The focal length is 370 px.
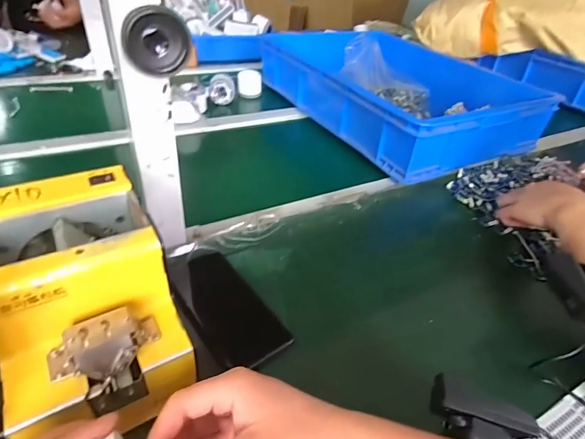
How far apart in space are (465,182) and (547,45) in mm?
742

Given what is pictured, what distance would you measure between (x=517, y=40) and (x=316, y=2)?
1.674 m

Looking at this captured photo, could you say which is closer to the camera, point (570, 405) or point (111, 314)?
point (111, 314)

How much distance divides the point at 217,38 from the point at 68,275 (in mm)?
985

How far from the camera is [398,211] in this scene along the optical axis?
0.596m

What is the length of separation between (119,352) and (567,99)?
50.46 inches

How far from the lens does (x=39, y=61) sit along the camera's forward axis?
98.4cm

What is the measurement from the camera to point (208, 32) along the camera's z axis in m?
1.077

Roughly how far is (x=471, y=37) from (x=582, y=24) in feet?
0.979

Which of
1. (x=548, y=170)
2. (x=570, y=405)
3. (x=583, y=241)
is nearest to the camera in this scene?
(x=570, y=405)

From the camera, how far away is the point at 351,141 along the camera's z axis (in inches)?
29.41

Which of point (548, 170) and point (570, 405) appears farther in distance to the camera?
point (548, 170)

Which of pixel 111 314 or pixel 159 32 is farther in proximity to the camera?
pixel 159 32

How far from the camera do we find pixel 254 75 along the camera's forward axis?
0.927 m

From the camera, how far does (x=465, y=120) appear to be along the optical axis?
1.998 ft

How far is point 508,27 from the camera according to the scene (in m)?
1.078

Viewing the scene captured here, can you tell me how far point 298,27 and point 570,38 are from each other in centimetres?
183.6

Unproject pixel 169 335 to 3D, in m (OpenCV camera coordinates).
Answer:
(-0.098, 0.093, 0.301)

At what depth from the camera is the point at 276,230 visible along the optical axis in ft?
1.701

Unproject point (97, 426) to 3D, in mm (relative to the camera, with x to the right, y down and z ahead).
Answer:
(-116, 124, 226)

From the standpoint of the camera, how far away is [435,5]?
1.115 metres

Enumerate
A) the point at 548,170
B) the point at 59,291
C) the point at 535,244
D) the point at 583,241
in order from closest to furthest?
1. the point at 59,291
2. the point at 583,241
3. the point at 535,244
4. the point at 548,170

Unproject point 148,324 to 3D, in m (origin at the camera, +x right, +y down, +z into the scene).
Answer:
(-0.116, 0.084, 0.303)
